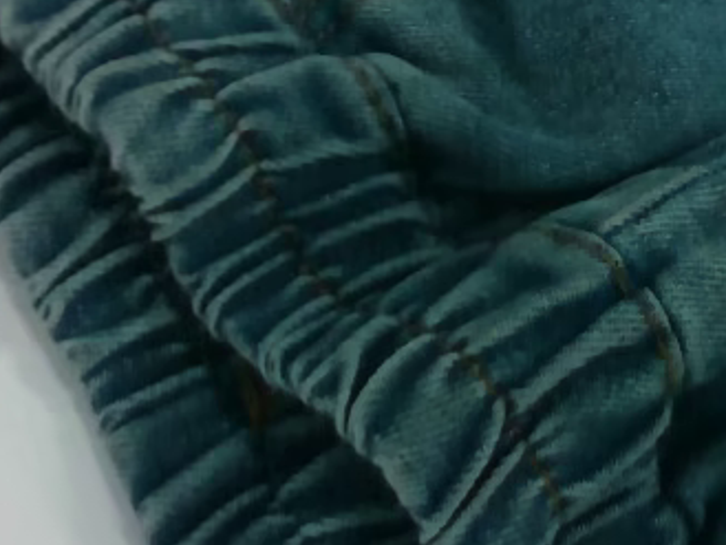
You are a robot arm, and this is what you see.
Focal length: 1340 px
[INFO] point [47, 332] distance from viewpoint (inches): 8
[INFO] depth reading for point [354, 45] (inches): 8
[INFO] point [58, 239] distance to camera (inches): 8
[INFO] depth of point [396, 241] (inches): 8
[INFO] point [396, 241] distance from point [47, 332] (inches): 2
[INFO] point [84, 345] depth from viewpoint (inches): 7
